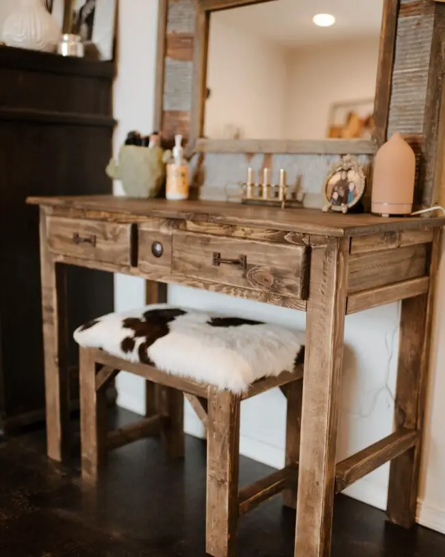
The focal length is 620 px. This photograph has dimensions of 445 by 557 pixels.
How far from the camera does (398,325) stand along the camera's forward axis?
168 cm

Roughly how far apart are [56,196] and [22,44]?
0.52 m

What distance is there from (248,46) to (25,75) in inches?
30.1

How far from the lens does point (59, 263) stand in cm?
194

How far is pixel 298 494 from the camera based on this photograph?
1.39 meters

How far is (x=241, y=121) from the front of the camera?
1.88m

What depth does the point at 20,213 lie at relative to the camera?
6.97 ft

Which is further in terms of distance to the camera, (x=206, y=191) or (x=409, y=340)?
(x=206, y=191)

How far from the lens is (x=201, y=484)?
189 cm

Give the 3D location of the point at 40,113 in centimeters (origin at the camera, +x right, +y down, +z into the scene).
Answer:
(-61, -55, 209)

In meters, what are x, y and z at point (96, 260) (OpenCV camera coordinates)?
(-0.36, -0.05, 1.76)

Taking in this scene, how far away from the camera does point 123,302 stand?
7.96 ft

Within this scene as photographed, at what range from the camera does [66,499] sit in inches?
70.5

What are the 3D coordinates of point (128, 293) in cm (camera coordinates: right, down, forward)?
(-36, 6, 240)

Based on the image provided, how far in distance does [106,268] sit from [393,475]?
0.97 meters

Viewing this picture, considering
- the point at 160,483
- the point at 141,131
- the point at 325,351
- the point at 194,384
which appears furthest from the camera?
the point at 141,131

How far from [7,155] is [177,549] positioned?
1.33m

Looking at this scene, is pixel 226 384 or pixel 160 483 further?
pixel 160 483

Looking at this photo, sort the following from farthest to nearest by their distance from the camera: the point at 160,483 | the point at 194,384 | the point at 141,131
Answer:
1. the point at 141,131
2. the point at 160,483
3. the point at 194,384

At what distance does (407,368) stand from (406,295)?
9.7 inches

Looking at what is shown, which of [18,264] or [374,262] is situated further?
[18,264]

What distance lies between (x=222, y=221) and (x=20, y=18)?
121cm

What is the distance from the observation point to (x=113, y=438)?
76.7 inches
